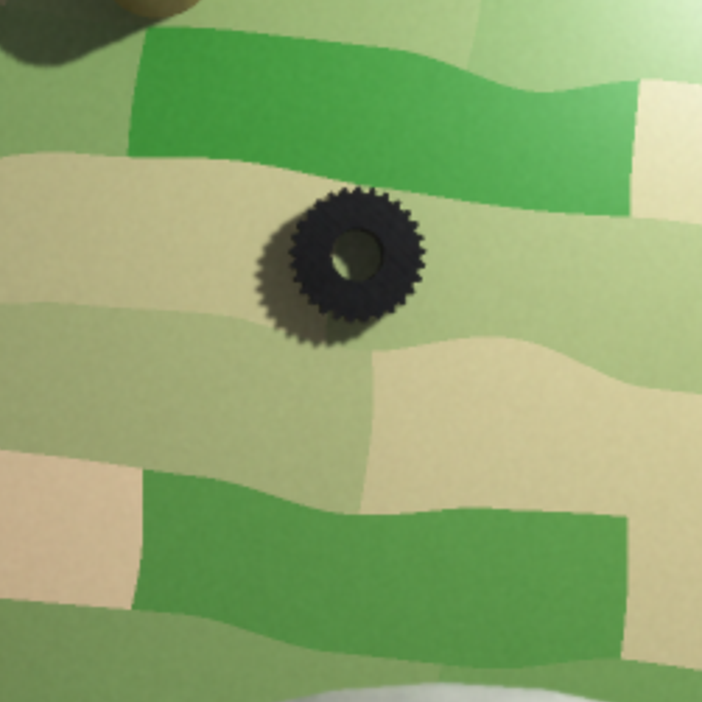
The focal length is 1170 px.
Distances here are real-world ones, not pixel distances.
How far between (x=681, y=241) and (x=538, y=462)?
0.05 m

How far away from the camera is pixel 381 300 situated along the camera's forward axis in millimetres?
227

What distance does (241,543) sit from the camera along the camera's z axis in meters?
0.23

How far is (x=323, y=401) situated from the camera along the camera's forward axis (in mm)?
235

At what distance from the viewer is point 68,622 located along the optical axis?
23.2 centimetres

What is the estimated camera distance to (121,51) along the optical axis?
0.23m

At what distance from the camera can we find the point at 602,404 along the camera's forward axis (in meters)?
0.24

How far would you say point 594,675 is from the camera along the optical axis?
0.791ft

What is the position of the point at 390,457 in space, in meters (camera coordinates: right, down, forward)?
(0.008, 0.021, 0.236)

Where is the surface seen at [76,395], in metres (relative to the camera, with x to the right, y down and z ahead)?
(-0.054, 0.009, 0.231)

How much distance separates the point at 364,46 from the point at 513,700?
186 mm

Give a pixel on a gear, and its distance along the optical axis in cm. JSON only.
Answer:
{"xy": [376, 225], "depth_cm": 22.7}

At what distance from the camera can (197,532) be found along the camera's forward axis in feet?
0.77
